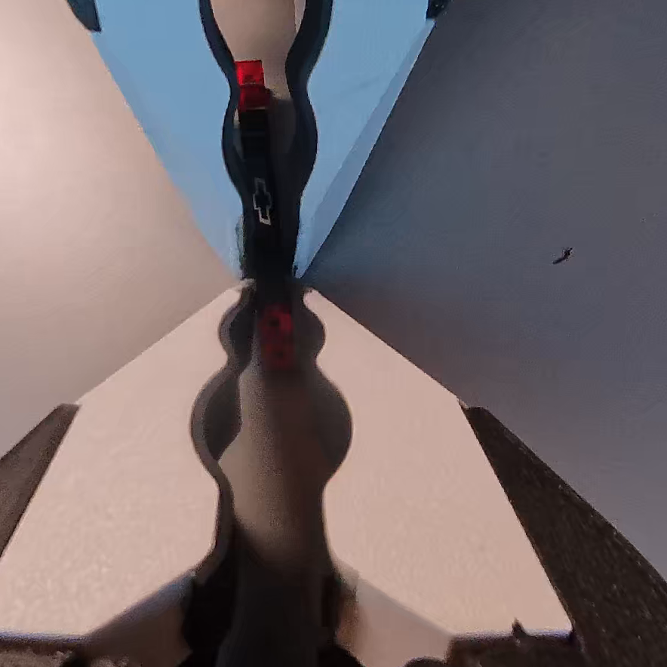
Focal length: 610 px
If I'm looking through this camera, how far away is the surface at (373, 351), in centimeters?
Close to 11.0 cm.

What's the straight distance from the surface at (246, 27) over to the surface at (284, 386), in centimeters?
That's roughly 11.1 cm.

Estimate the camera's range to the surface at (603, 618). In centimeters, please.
Its depth is about 6.9 cm.

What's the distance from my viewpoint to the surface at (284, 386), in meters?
Roughly 0.150 m from the viewpoint.

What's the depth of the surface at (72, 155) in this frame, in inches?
I'd estimate 6.7 in.

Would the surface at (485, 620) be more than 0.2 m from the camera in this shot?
Nope

